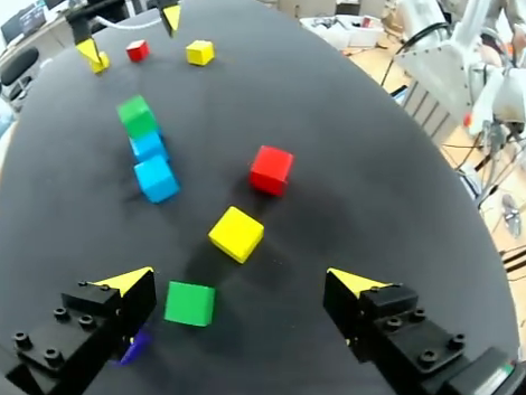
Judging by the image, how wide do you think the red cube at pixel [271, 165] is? 0.03 meters
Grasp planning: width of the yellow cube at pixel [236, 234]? 0.03 meters
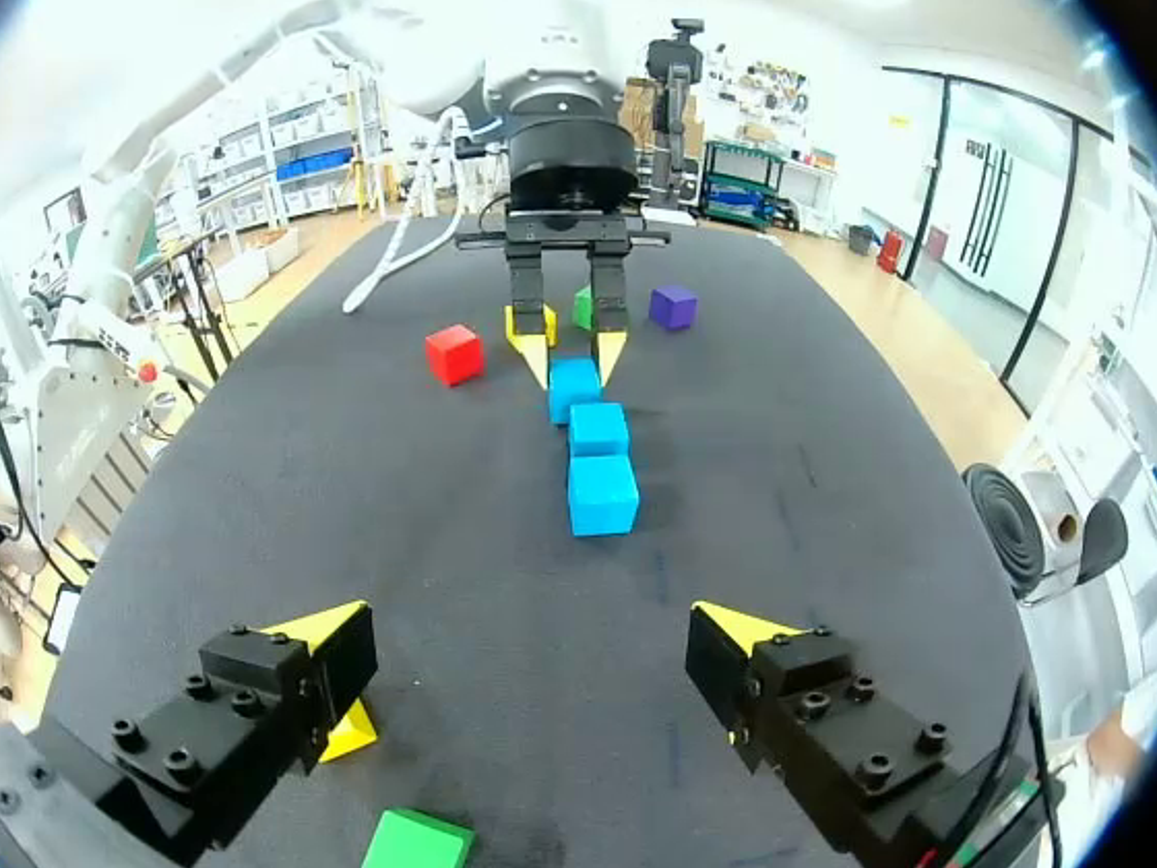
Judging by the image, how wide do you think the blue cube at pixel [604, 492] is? 0.03 meters
